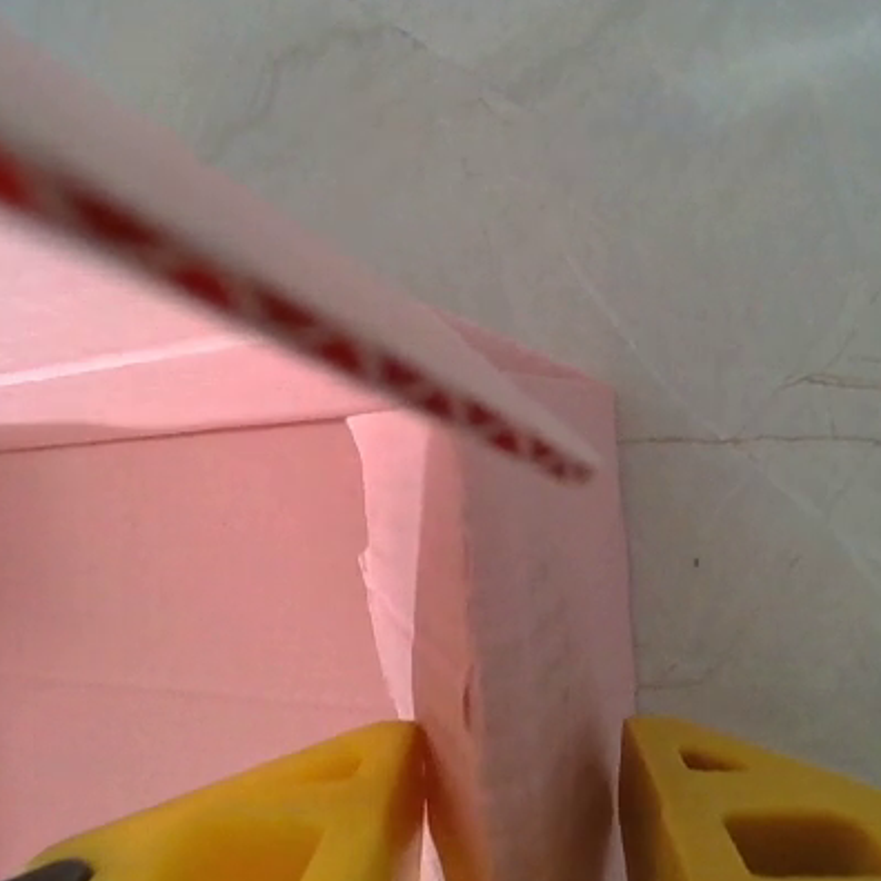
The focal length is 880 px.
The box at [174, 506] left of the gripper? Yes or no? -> yes
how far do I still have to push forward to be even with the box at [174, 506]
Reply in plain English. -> Only counting the approach direction, the box at [174, 506] is forward of the fingertip plane by 0.053 meters.
